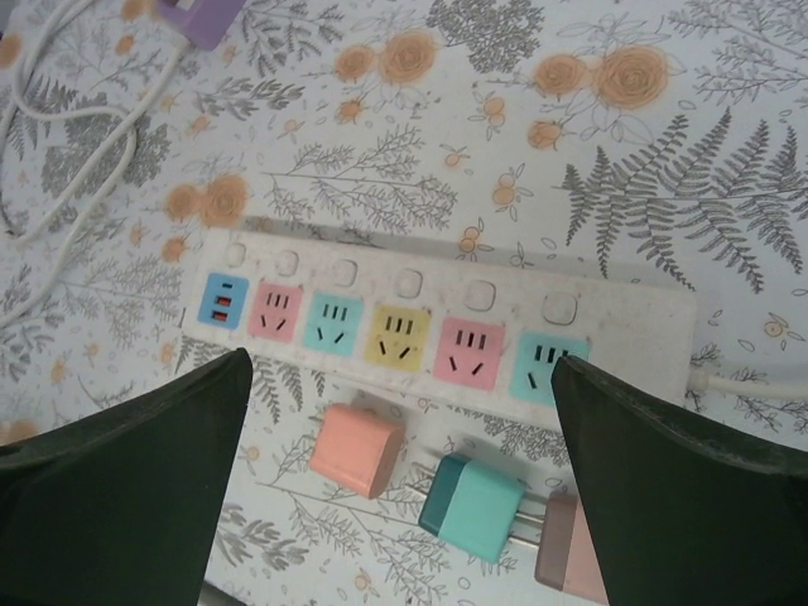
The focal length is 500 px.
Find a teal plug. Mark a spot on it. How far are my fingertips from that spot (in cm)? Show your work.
Where the fingertips would meet: pixel (400, 365), depth: about 14.9 cm
Teal plug: pixel (472, 501), depth: about 25.1 cm
Forward = object depth - fingertip depth = 25.1 - 14.9 = 10.2 cm
Right of the fingertips: about 3.5 cm
Down from the fingertips: about 8.3 cm
Distance = sqrt(forward^2 + right^2 + down^2) = sqrt(10.2^2 + 3.5^2 + 8.3^2) = 13.6 cm
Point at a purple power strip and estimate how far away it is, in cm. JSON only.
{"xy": [206, 19], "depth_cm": 39.7}
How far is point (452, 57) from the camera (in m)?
0.33
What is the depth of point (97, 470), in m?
0.08
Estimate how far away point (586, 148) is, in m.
0.29
